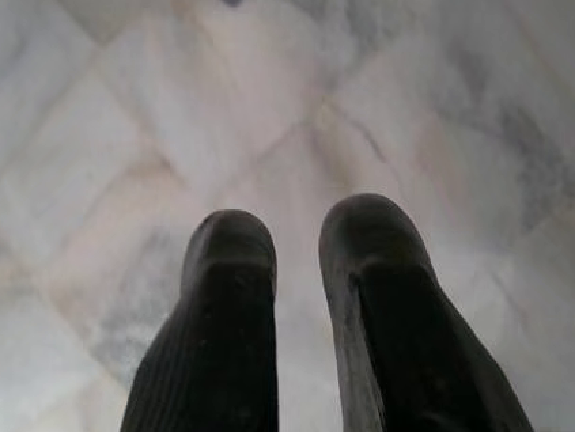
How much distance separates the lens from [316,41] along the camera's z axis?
0.755 m

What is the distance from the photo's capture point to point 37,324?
794mm

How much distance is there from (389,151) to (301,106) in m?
0.129

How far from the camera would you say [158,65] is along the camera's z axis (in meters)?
0.788

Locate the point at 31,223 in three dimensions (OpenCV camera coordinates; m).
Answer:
(-0.372, 0.011, 0.805)

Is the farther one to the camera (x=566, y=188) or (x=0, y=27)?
(x=0, y=27)

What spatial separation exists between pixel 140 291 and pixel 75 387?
16.6cm

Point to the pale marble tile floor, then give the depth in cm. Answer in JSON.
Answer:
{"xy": [393, 87], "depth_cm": 73.2}

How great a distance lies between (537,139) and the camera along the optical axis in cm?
70.5

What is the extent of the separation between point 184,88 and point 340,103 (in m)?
0.218

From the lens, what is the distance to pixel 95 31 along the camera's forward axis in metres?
0.806

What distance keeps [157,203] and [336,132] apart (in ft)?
0.858

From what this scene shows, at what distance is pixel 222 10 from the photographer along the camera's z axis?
78.1 cm

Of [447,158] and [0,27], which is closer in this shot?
[447,158]

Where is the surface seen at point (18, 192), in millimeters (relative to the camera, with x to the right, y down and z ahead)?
(-395, -35, 810)

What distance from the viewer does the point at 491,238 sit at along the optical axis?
0.697 m

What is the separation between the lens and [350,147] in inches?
28.74
